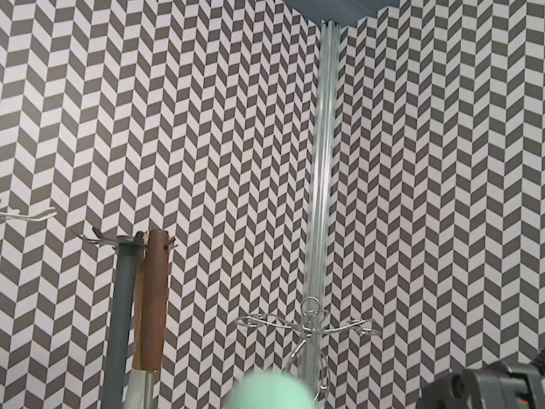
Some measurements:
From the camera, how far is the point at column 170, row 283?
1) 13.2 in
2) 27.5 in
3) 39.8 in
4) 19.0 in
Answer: 2
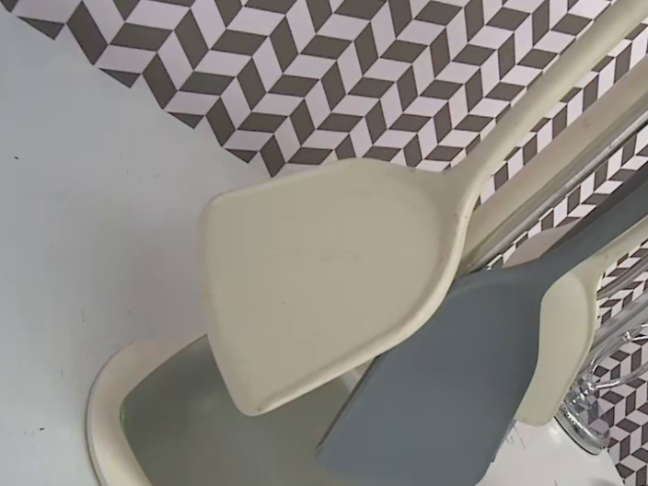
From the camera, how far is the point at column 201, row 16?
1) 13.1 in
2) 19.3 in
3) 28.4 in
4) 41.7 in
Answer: 2
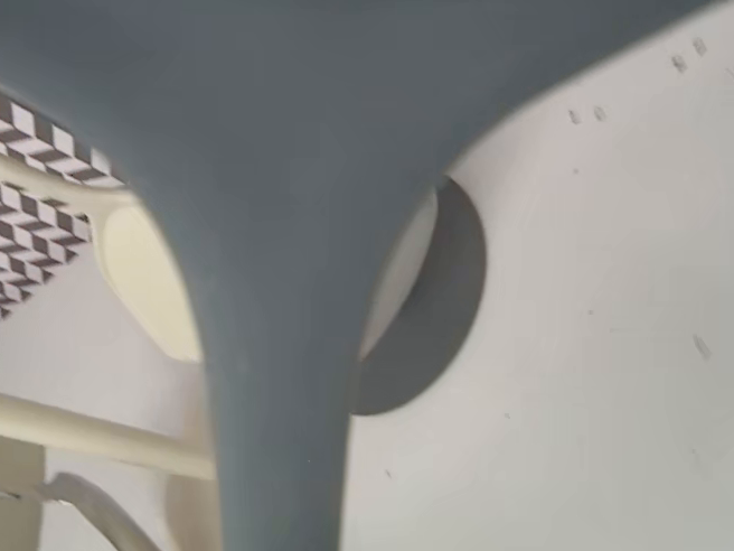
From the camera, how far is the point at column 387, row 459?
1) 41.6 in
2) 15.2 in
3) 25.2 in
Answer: 2
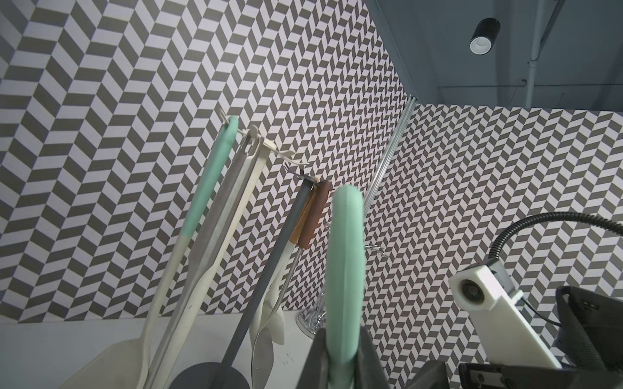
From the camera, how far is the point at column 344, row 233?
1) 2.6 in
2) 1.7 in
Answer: 1
